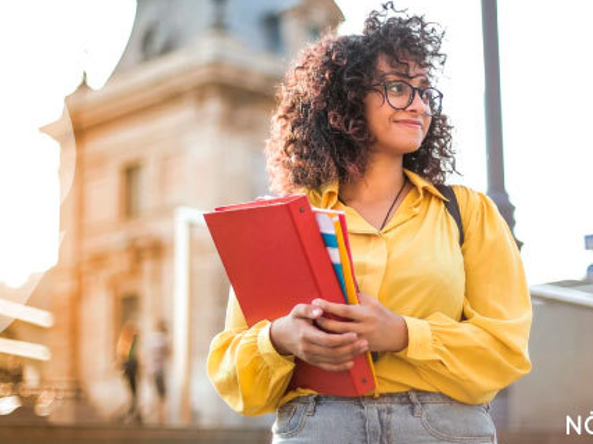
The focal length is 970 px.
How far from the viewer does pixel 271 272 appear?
2033 millimetres

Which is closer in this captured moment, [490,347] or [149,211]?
[490,347]

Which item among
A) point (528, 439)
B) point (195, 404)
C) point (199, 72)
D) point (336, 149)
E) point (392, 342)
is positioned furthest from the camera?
point (199, 72)

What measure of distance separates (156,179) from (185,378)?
1633 cm

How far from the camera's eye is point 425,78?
89.2 inches

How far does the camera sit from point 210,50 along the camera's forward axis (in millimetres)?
24360

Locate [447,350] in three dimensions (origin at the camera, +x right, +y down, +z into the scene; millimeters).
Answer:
(312, 265, 2001)

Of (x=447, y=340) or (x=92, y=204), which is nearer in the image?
(x=447, y=340)

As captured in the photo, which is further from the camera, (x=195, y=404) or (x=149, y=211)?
(x=149, y=211)

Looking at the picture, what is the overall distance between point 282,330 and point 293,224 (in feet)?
0.74

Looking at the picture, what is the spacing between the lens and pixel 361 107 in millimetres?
2292

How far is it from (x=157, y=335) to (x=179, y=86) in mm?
11825

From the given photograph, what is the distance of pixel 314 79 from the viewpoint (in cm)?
239

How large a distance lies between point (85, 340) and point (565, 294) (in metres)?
23.3

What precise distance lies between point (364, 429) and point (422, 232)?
0.45m

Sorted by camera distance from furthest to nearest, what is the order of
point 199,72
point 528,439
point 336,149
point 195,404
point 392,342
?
point 199,72 > point 195,404 > point 528,439 > point 336,149 > point 392,342

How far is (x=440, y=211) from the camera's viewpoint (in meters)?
2.20

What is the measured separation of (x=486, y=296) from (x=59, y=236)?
5560 mm

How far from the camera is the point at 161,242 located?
2462 cm

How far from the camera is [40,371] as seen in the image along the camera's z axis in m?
21.9

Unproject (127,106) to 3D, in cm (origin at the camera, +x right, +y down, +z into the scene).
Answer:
(-443, -303, 2561)

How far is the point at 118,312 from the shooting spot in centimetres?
2582

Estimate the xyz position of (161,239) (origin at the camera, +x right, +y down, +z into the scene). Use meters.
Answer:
(-3.39, 0.44, 24.61)
